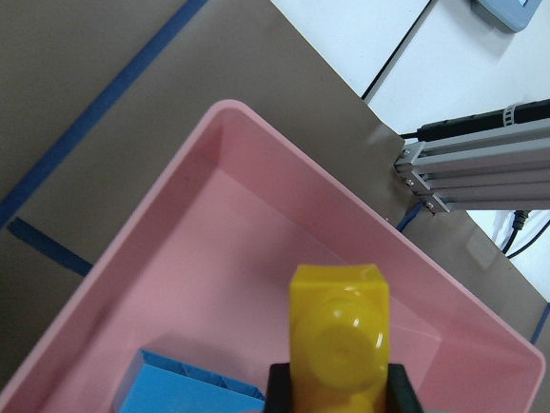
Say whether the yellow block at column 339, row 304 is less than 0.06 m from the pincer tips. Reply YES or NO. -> YES.
